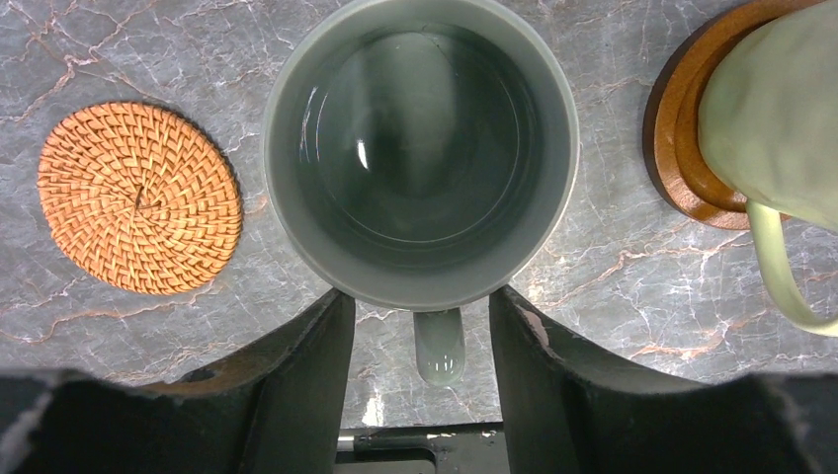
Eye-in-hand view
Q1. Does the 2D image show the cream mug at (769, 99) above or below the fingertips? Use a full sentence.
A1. The cream mug at (769, 99) appears above the fingertips in the 2D image.

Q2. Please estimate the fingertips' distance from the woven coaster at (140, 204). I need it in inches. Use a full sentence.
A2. The Euclidean distance from the gripper fingertips to the woven coaster at (140, 204) is 6.1 in.

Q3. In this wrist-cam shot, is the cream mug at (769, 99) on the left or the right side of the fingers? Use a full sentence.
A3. The cream mug at (769, 99) is positioned to the gripper's right.

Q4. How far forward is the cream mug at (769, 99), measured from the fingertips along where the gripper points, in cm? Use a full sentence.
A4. Along where the gripper points, the separation between its tips and the cream mug at (769, 99) is 5.5 cm.

